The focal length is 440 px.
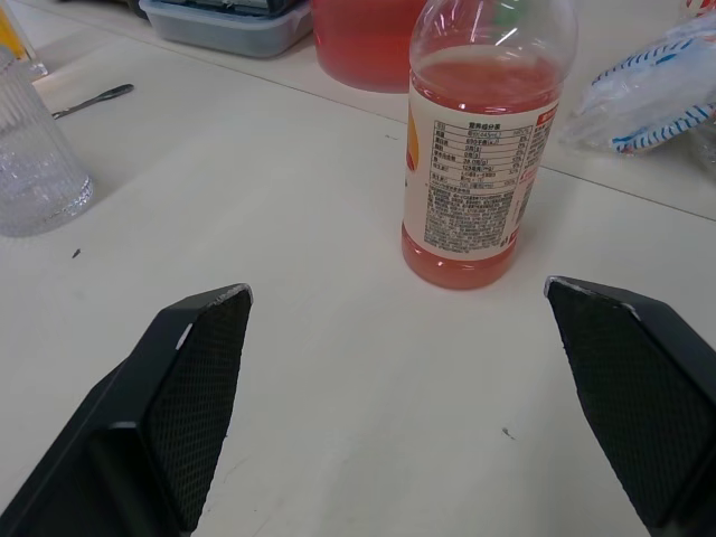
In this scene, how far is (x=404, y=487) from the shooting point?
0.558 feet

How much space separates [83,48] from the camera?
1.524ft

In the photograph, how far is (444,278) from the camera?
22.7 centimetres

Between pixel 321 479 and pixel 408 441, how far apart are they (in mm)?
38

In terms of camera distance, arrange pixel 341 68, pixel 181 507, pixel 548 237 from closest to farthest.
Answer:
1. pixel 181 507
2. pixel 548 237
3. pixel 341 68

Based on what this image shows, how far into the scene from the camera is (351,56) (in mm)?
364

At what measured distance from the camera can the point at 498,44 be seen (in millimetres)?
151

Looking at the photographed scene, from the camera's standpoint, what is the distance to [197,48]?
17.69 inches

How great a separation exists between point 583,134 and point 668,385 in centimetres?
28.3

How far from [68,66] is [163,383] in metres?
0.509

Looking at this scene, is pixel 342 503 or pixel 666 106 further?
pixel 666 106

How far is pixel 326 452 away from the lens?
18.0 cm

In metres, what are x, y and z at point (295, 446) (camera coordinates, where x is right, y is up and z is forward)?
(-0.027, -0.076, 0.182)

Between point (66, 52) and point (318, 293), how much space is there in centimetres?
43.6

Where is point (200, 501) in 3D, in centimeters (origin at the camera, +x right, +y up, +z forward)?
(-2.6, -3.9, 7.1)

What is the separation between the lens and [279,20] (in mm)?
409

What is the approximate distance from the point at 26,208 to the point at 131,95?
0.174 m

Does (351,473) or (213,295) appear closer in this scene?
(213,295)

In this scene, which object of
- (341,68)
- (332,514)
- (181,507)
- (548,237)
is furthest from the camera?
(341,68)

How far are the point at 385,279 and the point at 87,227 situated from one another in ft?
0.646

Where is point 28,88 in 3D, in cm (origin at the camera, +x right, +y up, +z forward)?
(-19.0, 10.1, 24.9)

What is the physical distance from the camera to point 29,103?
24.9 centimetres

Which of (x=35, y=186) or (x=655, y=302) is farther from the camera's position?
(x=35, y=186)
